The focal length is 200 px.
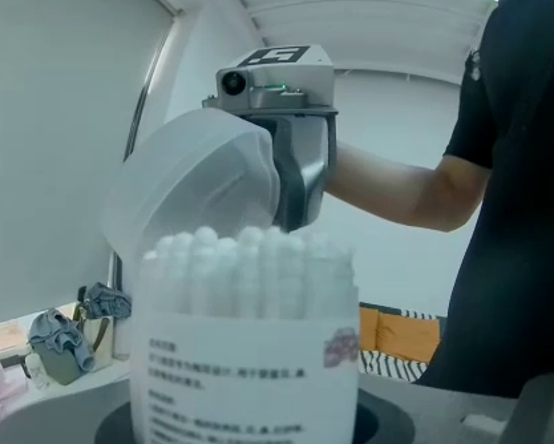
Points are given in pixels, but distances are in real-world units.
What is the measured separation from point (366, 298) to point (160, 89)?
2.155 metres

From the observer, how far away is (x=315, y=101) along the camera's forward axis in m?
0.142

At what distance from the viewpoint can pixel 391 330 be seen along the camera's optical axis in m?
1.311

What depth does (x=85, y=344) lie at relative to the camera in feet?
1.705

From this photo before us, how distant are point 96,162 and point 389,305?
7.540 ft

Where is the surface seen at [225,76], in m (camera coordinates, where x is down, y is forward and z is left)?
(-0.107, 0.131, 0.034)

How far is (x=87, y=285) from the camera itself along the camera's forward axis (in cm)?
79.7

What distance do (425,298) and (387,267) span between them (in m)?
0.440

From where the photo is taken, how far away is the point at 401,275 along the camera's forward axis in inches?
60.38

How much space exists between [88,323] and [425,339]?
214.0cm

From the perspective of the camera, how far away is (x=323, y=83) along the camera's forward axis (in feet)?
0.435

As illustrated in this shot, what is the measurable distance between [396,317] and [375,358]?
43.4 cm

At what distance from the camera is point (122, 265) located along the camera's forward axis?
38.74 inches

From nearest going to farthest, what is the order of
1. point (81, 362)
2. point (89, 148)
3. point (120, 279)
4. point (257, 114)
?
point (257, 114) → point (81, 362) → point (89, 148) → point (120, 279)

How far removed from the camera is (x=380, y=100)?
5.812 feet

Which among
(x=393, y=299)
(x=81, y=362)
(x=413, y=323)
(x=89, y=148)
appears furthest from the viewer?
(x=393, y=299)

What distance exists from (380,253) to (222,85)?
1.783 meters

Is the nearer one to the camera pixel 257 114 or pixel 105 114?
pixel 257 114

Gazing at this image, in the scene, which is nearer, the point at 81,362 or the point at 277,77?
the point at 277,77

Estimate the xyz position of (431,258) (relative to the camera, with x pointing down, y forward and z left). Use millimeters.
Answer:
(258, 1489, -1318)

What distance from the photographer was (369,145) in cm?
176.5

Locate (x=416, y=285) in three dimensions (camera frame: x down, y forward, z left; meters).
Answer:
(0.487, 1.485, -1.199)

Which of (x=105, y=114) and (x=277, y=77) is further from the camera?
(x=105, y=114)
